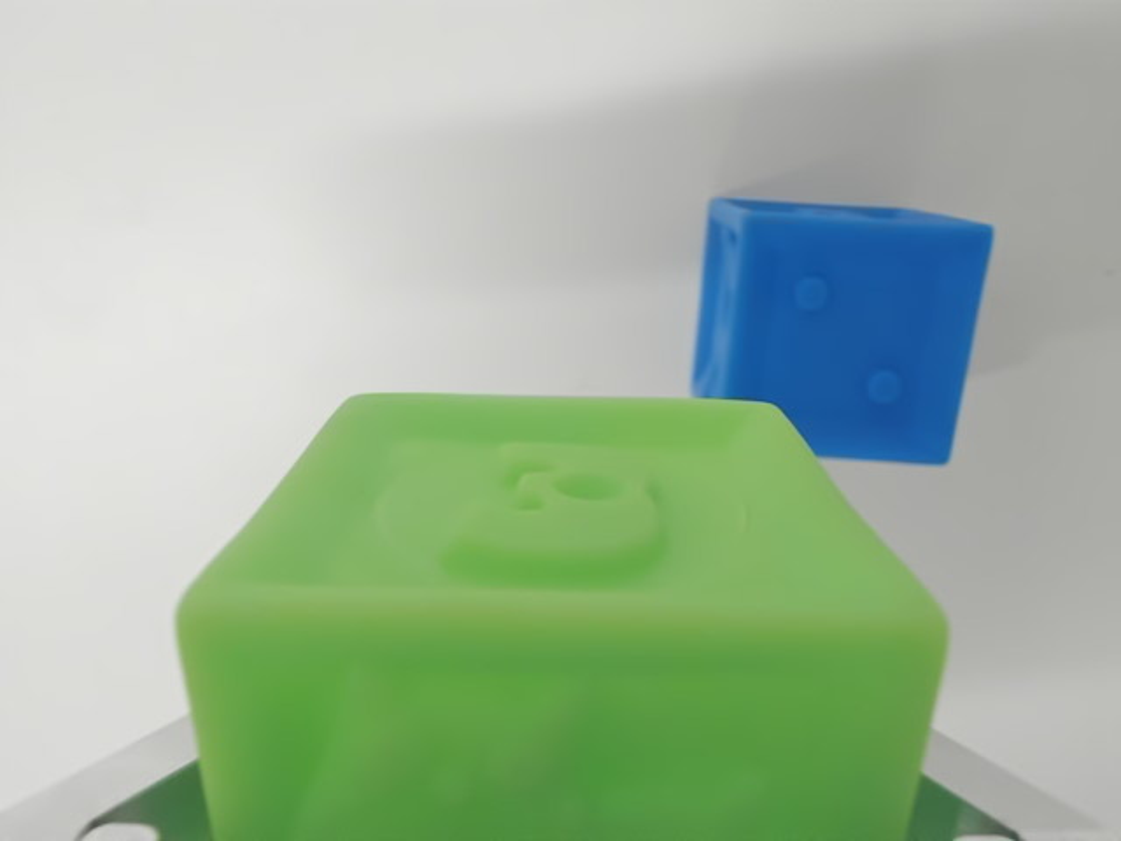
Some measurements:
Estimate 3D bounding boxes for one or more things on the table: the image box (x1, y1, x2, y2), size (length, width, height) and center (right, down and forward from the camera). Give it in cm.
blue cube block: [694, 198, 991, 463], [5.4, 5.4, 5.2], [6.3, -2.6, 21.9] cm

